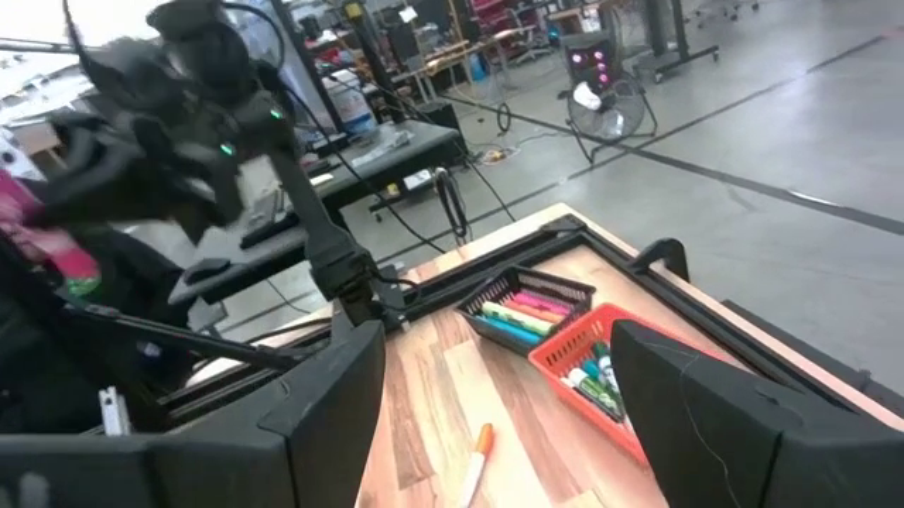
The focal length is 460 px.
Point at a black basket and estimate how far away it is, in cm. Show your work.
Position in the image: (516, 280)
Opposite edges: (481, 336), (563, 278)
Size in the image = √((563 - 481)² + (336 - 278)²) = 100 px
Actual size ≈ 12.9 cm
Depth = focal length · actual size / size in the image = 460 · 12.9 / 100 = 59.3 cm
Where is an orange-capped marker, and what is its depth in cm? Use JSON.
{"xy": [485, 442], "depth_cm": 45.7}
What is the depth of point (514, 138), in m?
4.469
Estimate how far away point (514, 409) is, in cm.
49.1
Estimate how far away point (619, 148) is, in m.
3.442
